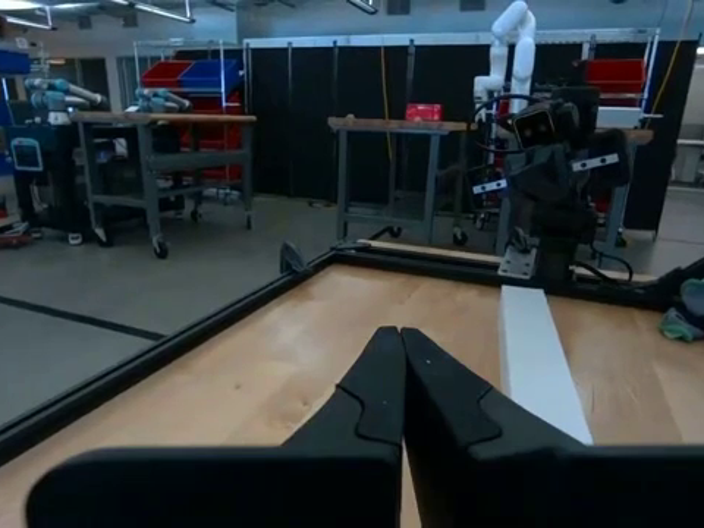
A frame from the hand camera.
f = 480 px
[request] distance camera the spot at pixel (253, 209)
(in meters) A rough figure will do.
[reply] 4.65 m
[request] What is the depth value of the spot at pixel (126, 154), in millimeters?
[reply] 3563 mm
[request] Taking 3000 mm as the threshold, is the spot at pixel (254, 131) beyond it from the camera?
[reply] Yep
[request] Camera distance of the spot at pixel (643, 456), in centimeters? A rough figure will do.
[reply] 3 cm
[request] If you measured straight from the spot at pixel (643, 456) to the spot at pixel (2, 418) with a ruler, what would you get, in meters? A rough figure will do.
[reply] 2.02 m
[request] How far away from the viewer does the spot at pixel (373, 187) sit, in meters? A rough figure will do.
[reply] 3.87 m
